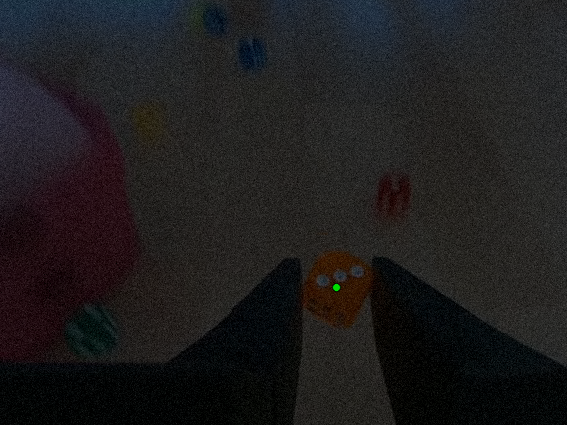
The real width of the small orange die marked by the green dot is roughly 14 millimetres.
